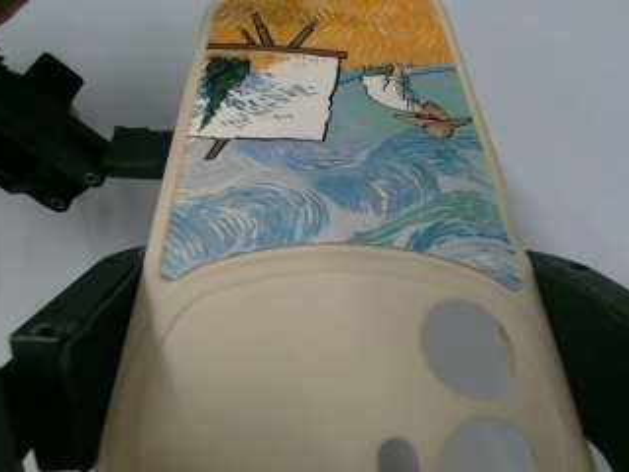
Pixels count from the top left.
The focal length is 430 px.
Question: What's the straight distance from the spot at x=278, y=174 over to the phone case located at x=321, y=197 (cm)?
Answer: 1.1

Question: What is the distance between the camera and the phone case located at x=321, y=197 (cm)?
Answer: 8.5

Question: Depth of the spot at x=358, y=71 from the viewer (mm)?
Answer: 105

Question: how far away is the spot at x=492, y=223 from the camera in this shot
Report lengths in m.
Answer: 0.084

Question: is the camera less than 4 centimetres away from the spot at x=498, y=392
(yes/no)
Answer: No

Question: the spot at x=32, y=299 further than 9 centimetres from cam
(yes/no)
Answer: Yes

